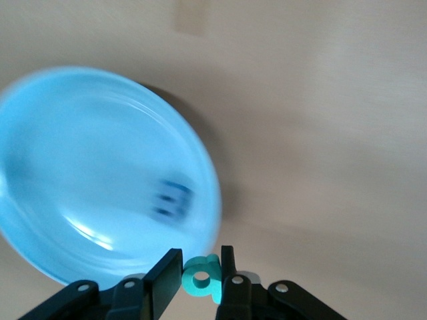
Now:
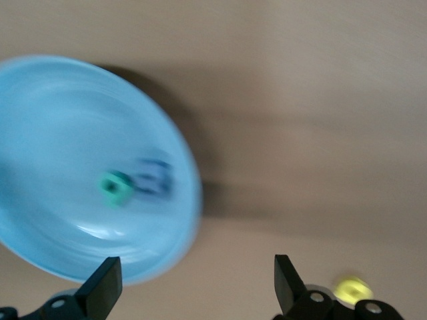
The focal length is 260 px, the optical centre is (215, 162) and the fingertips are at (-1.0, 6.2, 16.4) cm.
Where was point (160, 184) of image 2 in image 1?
[178, 207]
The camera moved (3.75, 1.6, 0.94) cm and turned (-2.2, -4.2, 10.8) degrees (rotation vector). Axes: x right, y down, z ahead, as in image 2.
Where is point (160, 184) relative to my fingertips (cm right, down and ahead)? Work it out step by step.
Match in image 1: (178, 207)
Lens distortion: small
With the camera's turn undone = (178, 207) rotated by (2.2, 4.2, -10.8) degrees = (205, 201)
Shift in x = 205 - 160 = 45 px
Pixels from centre = 205 - 215 = -10 px
Depth = (focal length * move right - pixels from centre * move ahead) / shift = (260 * 3.75 - (-10) * 0.94) / 45 = (975 - (-9.4)) / 45 = 984.4 / 45 = 21.9 cm
Right of the camera = (x - centre x) * depth / focal length = (160 - 215) * 21.9 / 260 = -4.6 cm
Down from the camera = (y - centre y) * depth / focal length = (184 - 162) * 21.9 / 260 = 1.9 cm
Offset = (right, down, depth) - fingertips = (-4.6, 1.9, 21.9) - (-1.0, 6.2, 16.4) = (-3.6, -4.3, 5.5) cm
Is that point where the fingertips would close? no
